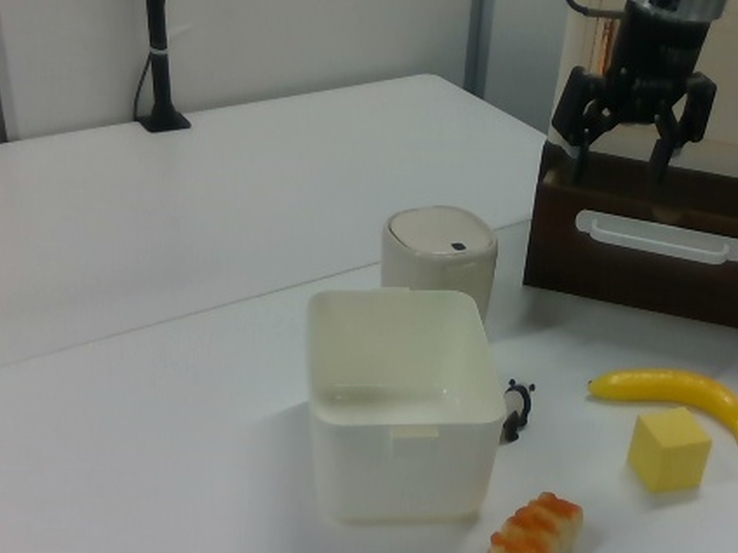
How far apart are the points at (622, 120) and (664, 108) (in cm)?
3.8
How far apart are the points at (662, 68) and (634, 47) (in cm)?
3.0
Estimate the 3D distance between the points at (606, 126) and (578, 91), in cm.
4.4
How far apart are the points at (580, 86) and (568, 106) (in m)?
0.023
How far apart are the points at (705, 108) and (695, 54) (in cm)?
8.0
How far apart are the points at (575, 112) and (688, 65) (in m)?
0.104
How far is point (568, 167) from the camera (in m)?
0.974
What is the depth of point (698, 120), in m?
0.986
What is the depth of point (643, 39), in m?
0.898
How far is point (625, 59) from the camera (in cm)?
91.5
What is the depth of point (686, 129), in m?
1.001
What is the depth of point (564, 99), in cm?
94.3
